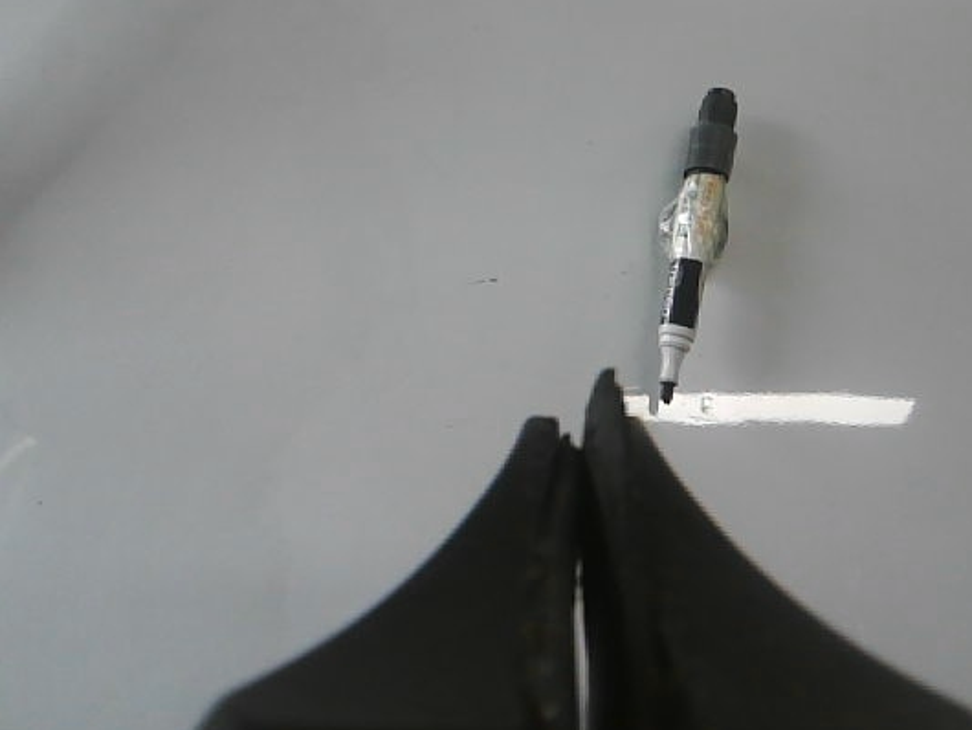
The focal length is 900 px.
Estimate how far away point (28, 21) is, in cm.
40.5
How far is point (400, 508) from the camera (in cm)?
36.3
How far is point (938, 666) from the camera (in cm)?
35.9
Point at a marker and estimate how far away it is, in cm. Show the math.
Location: (692, 239)
Edge pixels: (660, 243), (722, 249)
Span in pixels = √((722 − 660)² + (249 − 243)²) = 62 px
Actual span ≈ 2.6 cm
Depth = focal length × actual span ÷ span in pixels = 900 × 2.6 ÷ 62 = 37.7 cm
